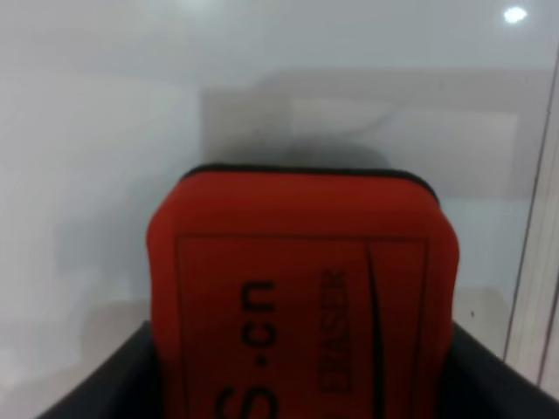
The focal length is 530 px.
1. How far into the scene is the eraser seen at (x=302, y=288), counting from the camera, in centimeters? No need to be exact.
roughly 10 cm
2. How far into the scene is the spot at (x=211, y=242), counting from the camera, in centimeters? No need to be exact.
roughly 10 cm
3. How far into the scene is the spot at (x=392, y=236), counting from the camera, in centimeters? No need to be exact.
roughly 10 cm
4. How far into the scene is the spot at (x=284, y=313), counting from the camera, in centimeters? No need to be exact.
roughly 10 cm
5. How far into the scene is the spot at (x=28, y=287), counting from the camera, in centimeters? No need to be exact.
roughly 14 cm
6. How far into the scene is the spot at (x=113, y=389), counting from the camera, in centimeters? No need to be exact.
roughly 9 cm
